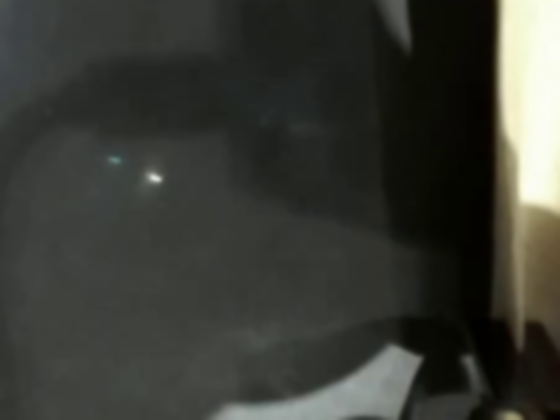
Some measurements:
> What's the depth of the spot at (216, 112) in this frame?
Its depth is about 17.7 centimeters.
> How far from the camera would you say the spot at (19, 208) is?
It's 17.6 centimeters away.
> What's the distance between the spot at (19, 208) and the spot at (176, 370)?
Somewhere around 4.4 centimeters.
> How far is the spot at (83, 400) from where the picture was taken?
Roughly 18.4 centimeters.
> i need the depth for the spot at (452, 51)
Roughly 18.1 centimeters.
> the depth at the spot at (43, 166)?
About 17.5 centimeters from the camera.
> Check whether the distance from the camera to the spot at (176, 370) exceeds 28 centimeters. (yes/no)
No
